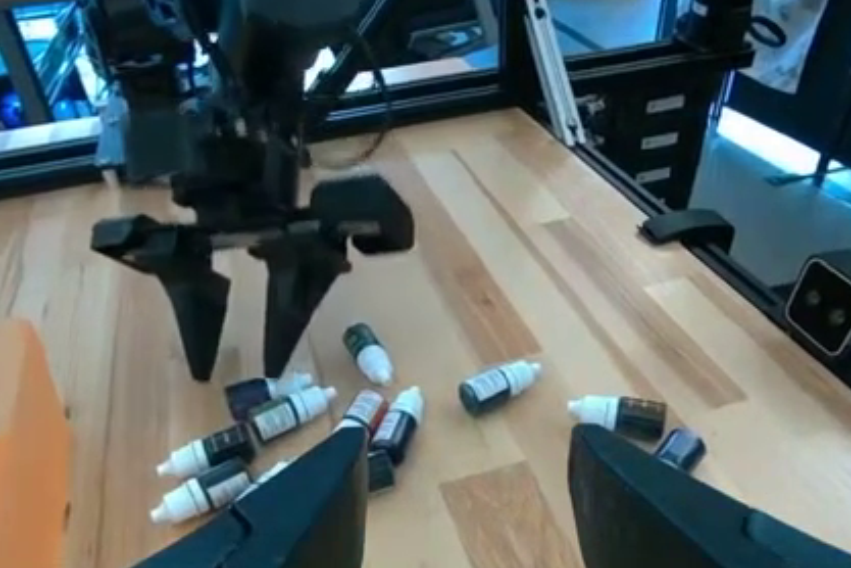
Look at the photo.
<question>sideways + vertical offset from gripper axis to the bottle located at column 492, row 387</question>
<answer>The in-plane displacement from the gripper axis to the bottle located at column 492, row 387 amounts to 3.2 centimetres to the right and 8.7 centimetres down.</answer>
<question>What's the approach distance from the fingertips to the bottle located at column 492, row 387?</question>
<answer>Projected onto the approach axis, the distance from the fingertips to the bottle located at column 492, row 387 comes to 22.8 centimetres.</answer>
